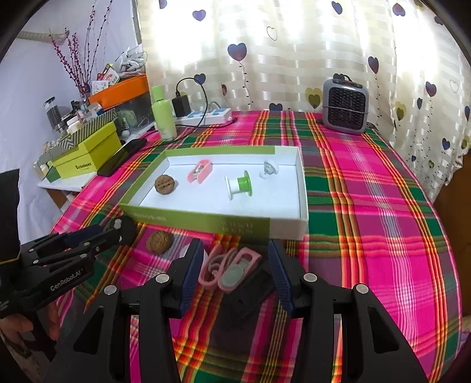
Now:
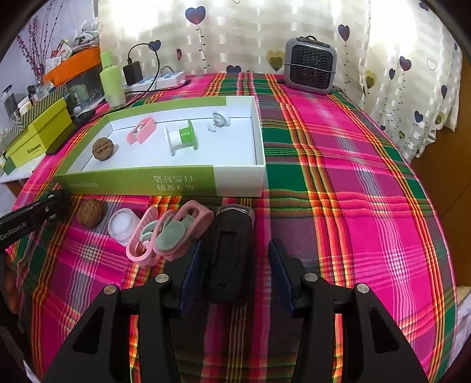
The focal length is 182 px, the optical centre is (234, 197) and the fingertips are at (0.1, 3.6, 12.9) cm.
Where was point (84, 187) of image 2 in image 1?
[150, 218]
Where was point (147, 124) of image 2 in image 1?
[206, 166]
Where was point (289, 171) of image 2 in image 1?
[325, 218]
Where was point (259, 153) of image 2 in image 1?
[303, 203]
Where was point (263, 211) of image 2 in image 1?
[304, 252]
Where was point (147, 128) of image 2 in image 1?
[205, 170]
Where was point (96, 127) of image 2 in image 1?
[156, 162]
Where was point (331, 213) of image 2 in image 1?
[355, 254]
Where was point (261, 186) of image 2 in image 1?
[304, 233]
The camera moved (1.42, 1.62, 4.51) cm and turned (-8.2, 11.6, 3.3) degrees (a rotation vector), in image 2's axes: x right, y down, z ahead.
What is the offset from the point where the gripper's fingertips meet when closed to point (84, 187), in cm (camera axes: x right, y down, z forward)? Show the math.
Same point in image 1: (150, 218)
Lens distortion: too large to triangulate
Depth ≈ 14.7 cm
Right of the camera ≈ -16.3 cm
Down from the camera ≈ -1.1 cm
From the fingertips = (right, down, depth) - fingertips = (-16.3, -1.1, 14.7) - (0.1, 3.6, 12.9) = (-16.4, -4.7, 1.8) cm
Would closing now pinch that exact spot? no
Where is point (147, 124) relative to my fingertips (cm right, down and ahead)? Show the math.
Same point in image 1: (206, 166)
Lens distortion: too large to triangulate
Depth ≈ 21.3 cm
Right of the camera ≈ -11.7 cm
Down from the camera ≈ -9.9 cm
From the fingertips = (right, down, depth) - fingertips = (-11.7, -9.9, 21.3) - (0.1, 3.6, 12.9) = (-11.8, -13.5, 8.4) cm
Would closing now pinch that exact spot? no
